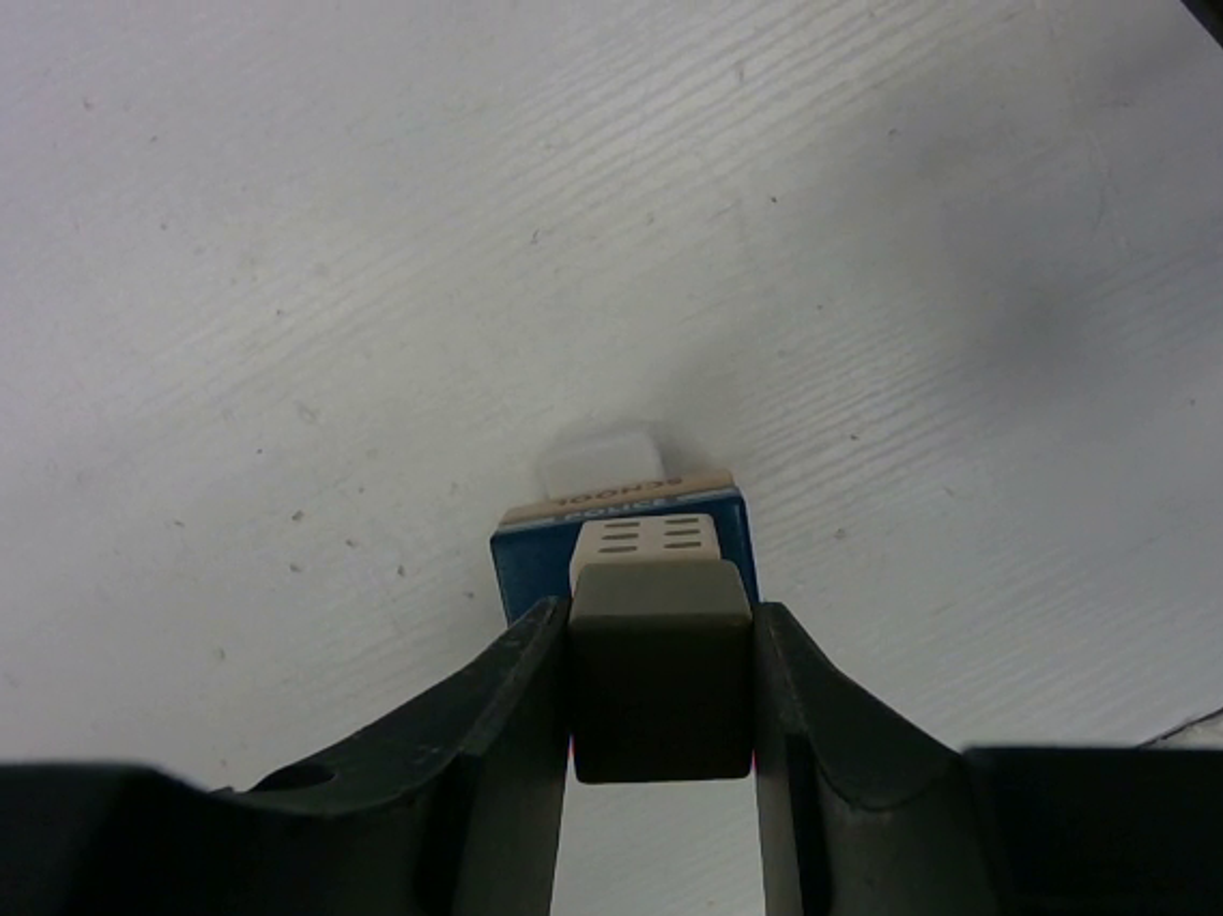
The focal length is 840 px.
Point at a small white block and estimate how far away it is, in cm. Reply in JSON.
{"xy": [637, 538], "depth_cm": 17.4}
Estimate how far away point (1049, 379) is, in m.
0.226
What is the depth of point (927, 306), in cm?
22.0
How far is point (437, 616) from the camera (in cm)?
23.8
